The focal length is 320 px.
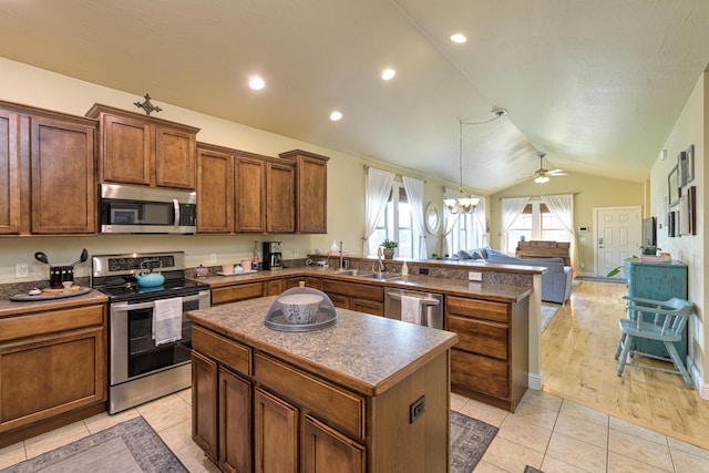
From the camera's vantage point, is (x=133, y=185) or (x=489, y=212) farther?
(x=489, y=212)

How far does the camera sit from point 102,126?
2.61m

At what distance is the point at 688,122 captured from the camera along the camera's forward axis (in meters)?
3.05

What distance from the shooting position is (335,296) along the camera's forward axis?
12.0 feet

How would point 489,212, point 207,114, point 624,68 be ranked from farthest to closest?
point 489,212 > point 207,114 > point 624,68

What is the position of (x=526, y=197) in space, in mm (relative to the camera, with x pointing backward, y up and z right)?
(-10555, 1289, 5729)

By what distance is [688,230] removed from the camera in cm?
294

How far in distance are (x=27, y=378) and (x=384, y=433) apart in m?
2.60

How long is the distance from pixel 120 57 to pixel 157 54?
30cm

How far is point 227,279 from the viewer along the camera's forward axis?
131 inches

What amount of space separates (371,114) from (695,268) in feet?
12.4

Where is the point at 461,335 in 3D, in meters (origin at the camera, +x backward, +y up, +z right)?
(-2.62, -0.81, 0.88)

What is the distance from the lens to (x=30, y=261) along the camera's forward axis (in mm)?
2607

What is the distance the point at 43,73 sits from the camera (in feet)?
8.79

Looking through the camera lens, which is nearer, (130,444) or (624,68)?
(130,444)

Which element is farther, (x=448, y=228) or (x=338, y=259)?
(x=448, y=228)

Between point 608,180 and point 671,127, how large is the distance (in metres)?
6.48

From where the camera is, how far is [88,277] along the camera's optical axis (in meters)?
2.88

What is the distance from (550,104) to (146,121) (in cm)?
441

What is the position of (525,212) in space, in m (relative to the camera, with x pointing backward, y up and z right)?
(-10.70, 0.82, 5.77)

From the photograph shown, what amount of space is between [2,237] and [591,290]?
957 centimetres

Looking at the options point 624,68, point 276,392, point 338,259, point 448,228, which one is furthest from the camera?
point 448,228

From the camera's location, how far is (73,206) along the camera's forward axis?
2.54m
